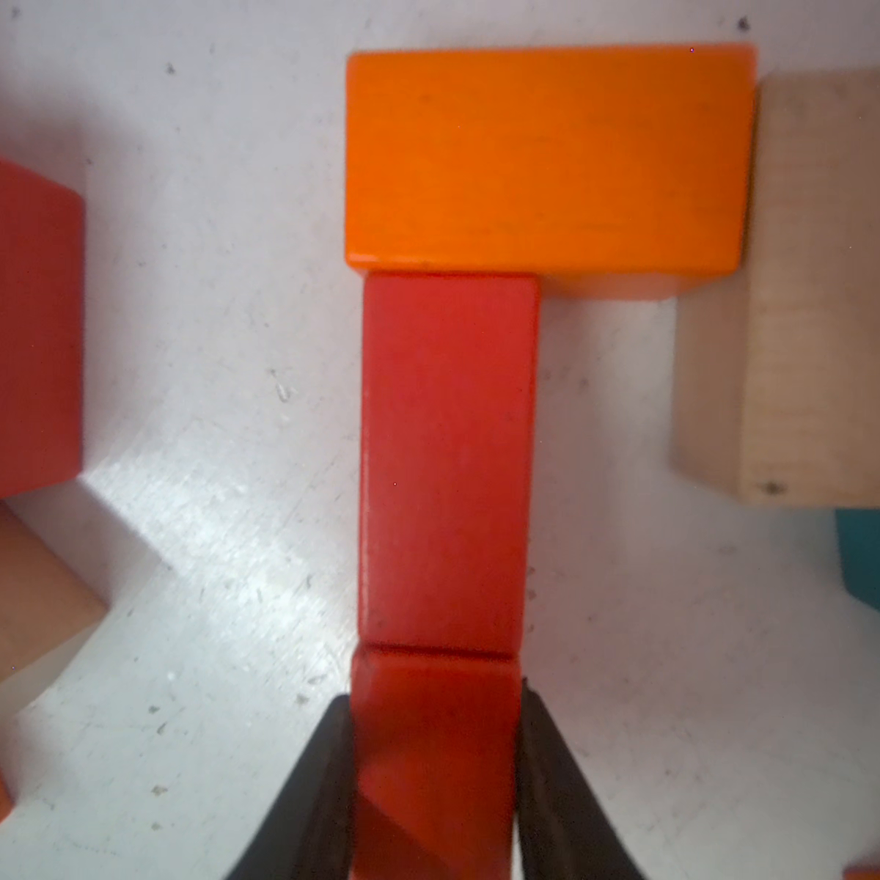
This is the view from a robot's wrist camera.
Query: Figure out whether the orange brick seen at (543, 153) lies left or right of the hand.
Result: right
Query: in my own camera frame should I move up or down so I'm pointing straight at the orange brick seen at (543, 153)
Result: up
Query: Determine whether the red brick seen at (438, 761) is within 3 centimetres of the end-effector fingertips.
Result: yes
